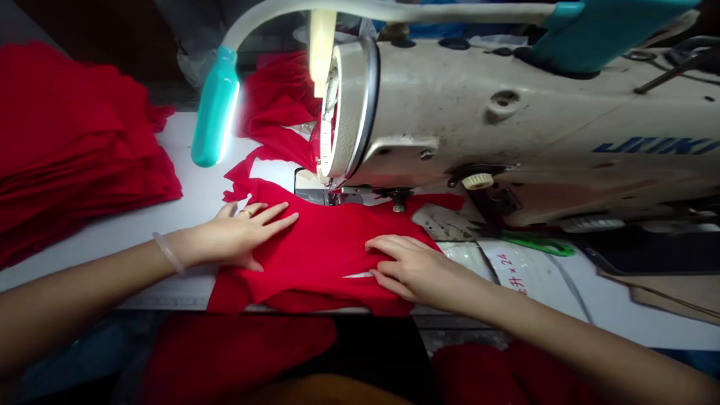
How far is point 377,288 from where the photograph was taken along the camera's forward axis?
10.69 inches

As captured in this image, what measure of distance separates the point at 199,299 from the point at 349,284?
0.674ft

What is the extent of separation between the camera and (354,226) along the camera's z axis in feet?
1.022

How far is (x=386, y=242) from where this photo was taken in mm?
263

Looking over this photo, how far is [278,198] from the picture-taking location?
0.316m

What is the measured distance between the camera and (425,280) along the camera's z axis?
22.7cm

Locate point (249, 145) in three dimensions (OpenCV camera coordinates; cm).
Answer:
(-21.4, -15.2, 36.4)

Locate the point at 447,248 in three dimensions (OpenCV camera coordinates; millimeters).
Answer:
(124, 92, 347)

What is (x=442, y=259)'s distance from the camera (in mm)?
253

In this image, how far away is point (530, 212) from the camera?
0.337 metres

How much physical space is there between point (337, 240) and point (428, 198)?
19.0cm

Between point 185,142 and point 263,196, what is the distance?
0.245 m

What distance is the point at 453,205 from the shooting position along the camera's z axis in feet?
1.295

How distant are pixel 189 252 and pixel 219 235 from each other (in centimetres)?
3.5

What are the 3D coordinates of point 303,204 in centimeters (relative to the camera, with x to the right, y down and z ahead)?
(-9.2, 0.4, 32.3)

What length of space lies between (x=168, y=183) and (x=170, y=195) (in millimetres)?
27

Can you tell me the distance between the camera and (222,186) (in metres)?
0.305
